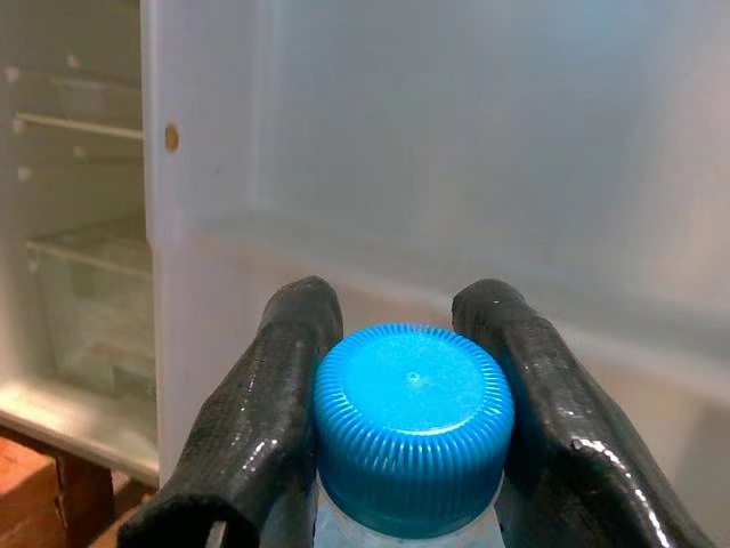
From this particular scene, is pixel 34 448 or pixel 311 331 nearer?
pixel 311 331

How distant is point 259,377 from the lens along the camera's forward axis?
2.50 inches

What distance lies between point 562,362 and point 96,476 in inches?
33.08

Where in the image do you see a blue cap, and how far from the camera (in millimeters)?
(413, 424), 61 millimeters

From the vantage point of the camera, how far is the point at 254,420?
0.057 m

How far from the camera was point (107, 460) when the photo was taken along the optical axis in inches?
23.77

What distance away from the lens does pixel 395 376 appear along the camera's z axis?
0.069 meters

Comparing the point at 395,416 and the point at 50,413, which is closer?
the point at 395,416

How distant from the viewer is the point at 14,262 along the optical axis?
2.171 ft

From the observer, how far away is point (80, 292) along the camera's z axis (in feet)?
2.151

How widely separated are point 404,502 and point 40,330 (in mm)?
821

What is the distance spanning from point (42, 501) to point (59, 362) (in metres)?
0.197

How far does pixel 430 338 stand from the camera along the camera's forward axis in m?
0.075

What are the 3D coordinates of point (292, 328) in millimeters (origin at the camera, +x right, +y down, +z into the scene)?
(-12, 9, 75)

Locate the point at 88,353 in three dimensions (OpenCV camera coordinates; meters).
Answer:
(-0.418, 0.126, 0.695)

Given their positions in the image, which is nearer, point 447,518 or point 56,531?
point 447,518

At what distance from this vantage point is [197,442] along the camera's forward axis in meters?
0.057

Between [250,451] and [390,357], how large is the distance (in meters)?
0.026
